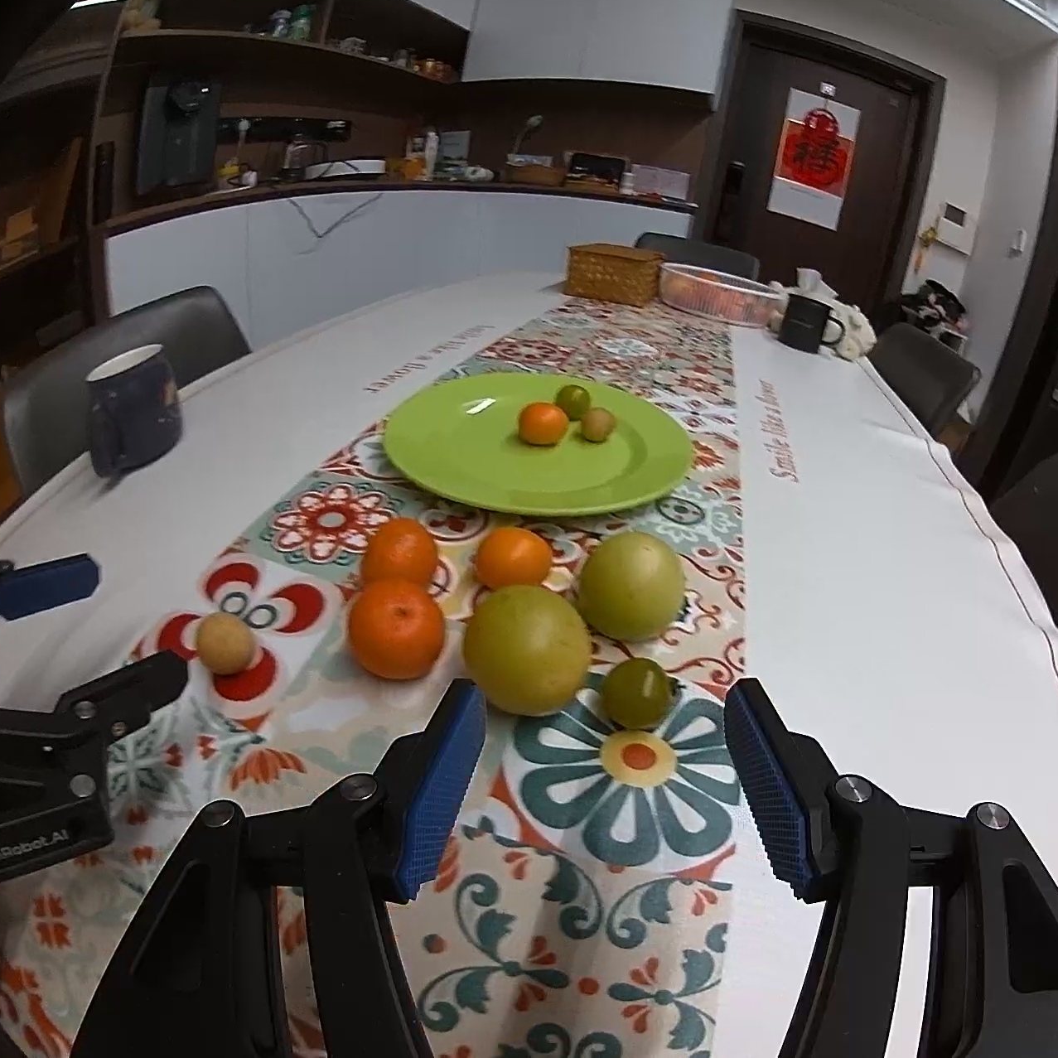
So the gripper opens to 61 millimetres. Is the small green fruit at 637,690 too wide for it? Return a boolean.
False
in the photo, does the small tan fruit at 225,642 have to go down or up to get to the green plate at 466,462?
Up
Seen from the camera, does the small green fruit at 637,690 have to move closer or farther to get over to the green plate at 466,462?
Farther
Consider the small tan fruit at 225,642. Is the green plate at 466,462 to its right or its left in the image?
Right
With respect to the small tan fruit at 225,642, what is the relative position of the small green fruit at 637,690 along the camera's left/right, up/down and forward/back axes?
Right: 171 millimetres, down: 14 millimetres and forward: 19 millimetres
